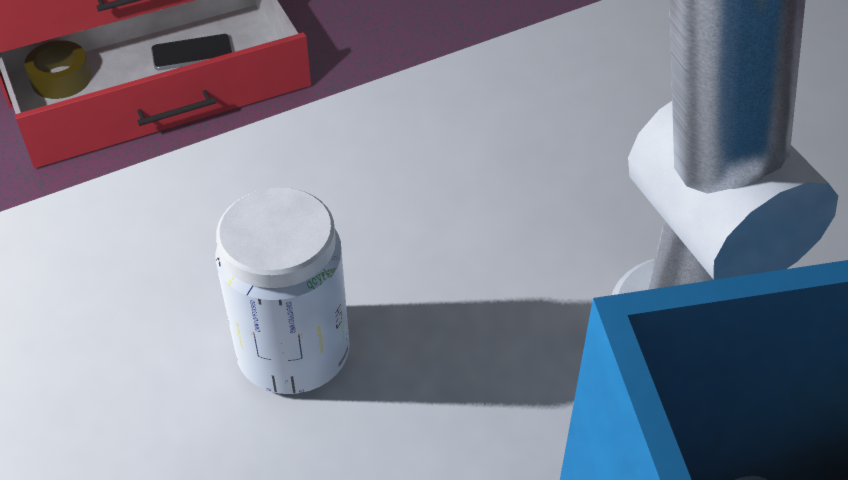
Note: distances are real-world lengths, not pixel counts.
Operator: What distance separates the spot at [309, 313] from the spot at [662, 25]? A rough figure will do.
Robot: 46 centimeters
Operator: Depth to the jar @ [283, 289], please. A rough figure will do.
Robot: 61 centimeters
Operator: The spot at [662, 25] — depth? A rough figure will do.
Robot: 94 centimeters
Operator: Looking at this photo, is the spot at [831, 374] farther from the camera than the spot at [776, 260]?
Robot: No
Operator: how far away is the spot at [233, 336] from the camera in this shot
A rough figure will do.
Robot: 67 centimeters
